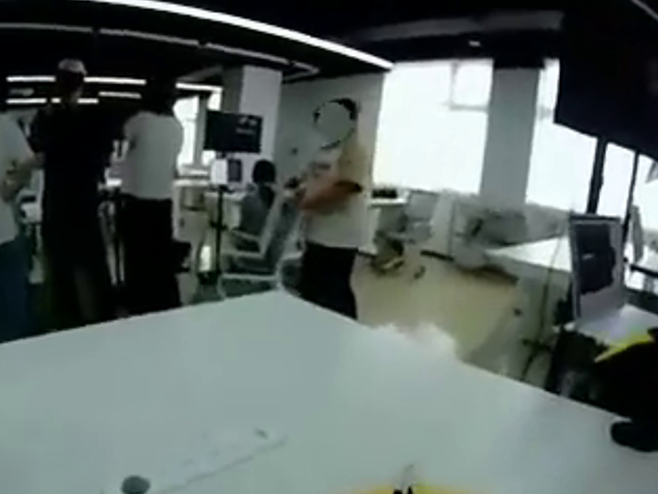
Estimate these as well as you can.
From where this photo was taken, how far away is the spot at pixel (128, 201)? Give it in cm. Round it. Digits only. 242
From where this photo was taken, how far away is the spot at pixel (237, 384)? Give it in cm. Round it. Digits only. 78
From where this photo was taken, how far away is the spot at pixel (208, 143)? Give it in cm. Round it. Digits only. 366
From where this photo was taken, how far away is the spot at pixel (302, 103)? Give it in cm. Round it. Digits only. 707
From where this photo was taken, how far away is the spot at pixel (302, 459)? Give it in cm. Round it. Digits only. 57
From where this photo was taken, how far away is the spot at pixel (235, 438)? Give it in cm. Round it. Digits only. 61
